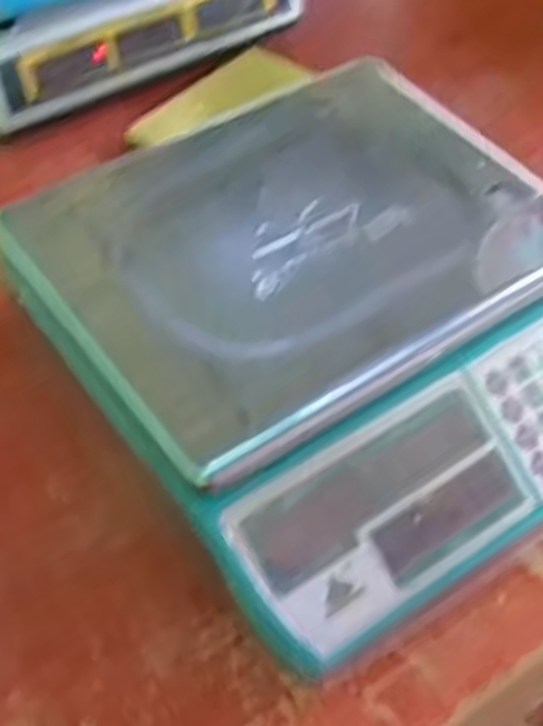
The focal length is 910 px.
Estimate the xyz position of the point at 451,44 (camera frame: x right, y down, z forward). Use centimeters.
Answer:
(16.7, -29.5, 85.9)

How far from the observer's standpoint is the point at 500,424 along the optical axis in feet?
1.652

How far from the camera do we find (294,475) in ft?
1.499

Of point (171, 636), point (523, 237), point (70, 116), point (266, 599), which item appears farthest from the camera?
point (70, 116)

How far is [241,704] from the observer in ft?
1.520

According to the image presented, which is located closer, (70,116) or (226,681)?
(226,681)

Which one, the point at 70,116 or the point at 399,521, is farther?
the point at 70,116

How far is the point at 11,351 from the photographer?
0.598 m

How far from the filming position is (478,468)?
0.490 metres

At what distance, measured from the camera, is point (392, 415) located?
0.482 meters

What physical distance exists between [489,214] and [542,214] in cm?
3.2

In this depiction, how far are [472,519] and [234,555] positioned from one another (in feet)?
0.439

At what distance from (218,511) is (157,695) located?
10.6 centimetres

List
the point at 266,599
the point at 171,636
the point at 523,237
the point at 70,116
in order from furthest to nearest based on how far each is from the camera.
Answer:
the point at 70,116, the point at 523,237, the point at 171,636, the point at 266,599

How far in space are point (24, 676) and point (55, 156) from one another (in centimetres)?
41.5

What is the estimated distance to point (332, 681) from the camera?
47.3 centimetres

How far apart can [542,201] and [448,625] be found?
25.5cm

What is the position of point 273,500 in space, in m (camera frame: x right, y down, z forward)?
(0.001, 0.068, 0.448)

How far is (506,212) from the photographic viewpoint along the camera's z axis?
21.45 inches

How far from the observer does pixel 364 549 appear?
1.518 ft

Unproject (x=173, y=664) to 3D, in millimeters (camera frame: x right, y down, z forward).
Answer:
(-52, 158, 473)

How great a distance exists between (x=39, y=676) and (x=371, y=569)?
180 mm
